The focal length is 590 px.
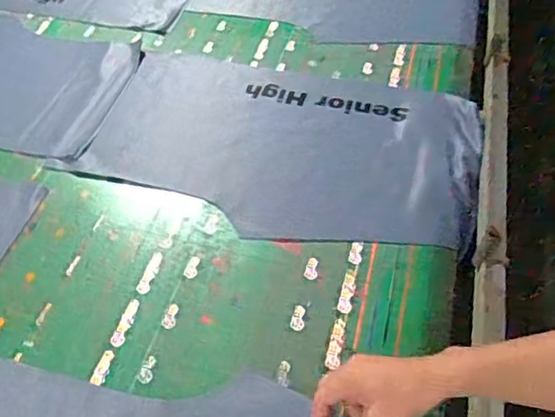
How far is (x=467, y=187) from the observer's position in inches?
34.63

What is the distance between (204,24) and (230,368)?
0.767 meters

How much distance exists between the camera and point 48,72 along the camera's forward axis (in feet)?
3.541

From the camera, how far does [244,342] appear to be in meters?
0.700

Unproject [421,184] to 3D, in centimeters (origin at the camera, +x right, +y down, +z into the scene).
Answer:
(21.2, -3.6, 88.0)

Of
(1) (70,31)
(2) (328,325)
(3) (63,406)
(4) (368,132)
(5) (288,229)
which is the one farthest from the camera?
(1) (70,31)

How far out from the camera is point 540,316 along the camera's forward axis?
0.742m

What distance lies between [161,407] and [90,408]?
3.03 inches

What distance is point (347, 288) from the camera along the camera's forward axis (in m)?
0.749

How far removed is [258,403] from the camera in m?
0.649

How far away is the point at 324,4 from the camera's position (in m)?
1.329

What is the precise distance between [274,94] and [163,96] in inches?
7.80

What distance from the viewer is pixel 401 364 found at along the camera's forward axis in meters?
0.589

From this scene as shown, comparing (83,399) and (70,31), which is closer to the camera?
(83,399)

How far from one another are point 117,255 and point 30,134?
0.348m

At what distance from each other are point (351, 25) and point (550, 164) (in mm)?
680

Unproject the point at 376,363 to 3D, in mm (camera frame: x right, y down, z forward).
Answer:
(99, 155, 599)

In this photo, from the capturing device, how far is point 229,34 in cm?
116.3

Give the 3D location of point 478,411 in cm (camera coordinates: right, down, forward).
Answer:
(20.6, 20.9, 61.8)

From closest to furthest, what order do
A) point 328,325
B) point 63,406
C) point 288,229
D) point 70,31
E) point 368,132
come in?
point 63,406, point 328,325, point 288,229, point 368,132, point 70,31

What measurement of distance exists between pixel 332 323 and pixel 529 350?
9.23 inches

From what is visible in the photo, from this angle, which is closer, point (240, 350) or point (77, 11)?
point (240, 350)
